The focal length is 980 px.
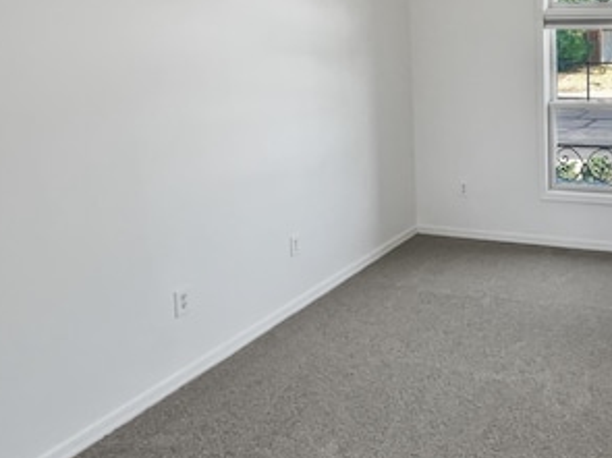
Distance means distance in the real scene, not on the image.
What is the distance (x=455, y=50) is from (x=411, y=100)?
456 millimetres

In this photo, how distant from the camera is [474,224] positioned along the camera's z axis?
22.8ft

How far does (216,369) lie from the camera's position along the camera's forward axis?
14.5ft

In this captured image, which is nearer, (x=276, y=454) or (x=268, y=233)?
(x=276, y=454)

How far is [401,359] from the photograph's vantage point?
449cm

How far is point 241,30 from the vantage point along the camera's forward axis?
15.2 feet

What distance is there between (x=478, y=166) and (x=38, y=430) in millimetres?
4194

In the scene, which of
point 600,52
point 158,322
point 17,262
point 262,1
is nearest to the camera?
point 17,262

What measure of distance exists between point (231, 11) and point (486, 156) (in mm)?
2810

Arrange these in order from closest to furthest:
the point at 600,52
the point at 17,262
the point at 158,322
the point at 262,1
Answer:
the point at 17,262
the point at 158,322
the point at 262,1
the point at 600,52

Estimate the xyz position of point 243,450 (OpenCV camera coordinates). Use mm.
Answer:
(-228, 814, 3553)

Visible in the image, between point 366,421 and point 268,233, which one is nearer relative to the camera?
point 366,421

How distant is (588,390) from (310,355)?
1.28 metres

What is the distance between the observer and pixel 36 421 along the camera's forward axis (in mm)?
3410

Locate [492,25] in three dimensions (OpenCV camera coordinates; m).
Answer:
(1.25, -1.36, 6.60)

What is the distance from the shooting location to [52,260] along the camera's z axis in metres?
3.46

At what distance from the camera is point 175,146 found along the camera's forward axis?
163 inches

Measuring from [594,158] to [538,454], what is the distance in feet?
11.9

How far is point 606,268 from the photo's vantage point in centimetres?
606

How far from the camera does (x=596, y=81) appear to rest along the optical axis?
6.51 metres

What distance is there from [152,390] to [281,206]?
4.64 ft

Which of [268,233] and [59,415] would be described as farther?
[268,233]

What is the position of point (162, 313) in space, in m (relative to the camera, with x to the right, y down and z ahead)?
(-0.60, 0.36, 4.11)
